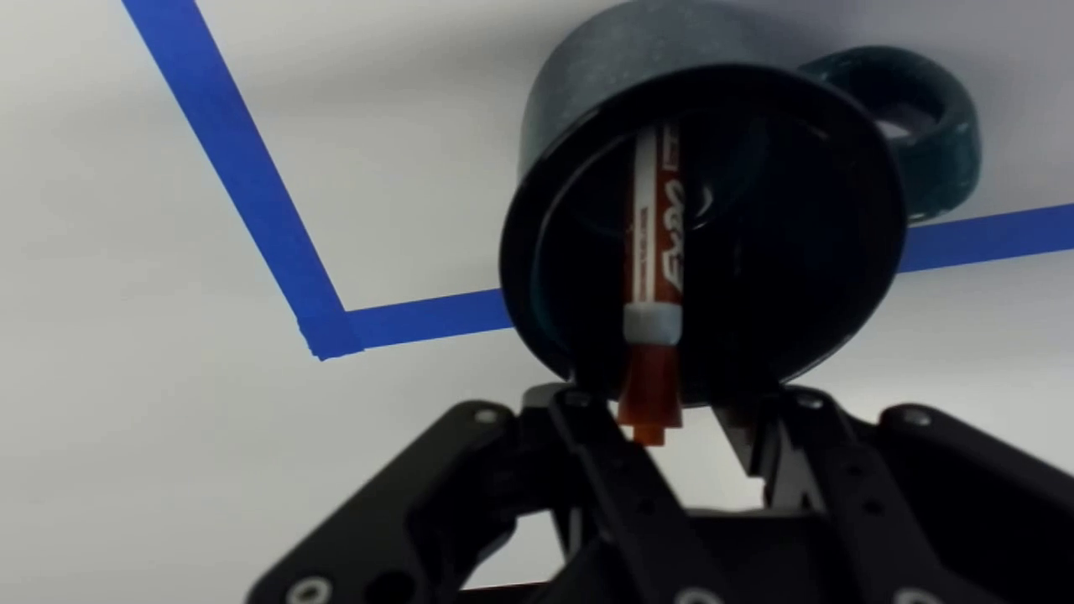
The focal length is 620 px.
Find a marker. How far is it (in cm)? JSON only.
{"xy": [652, 236], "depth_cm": 17.7}
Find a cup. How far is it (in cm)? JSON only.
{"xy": [616, 85], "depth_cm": 13.8}
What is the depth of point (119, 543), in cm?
40.6
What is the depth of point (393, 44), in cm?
21.4
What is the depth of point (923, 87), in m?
0.177
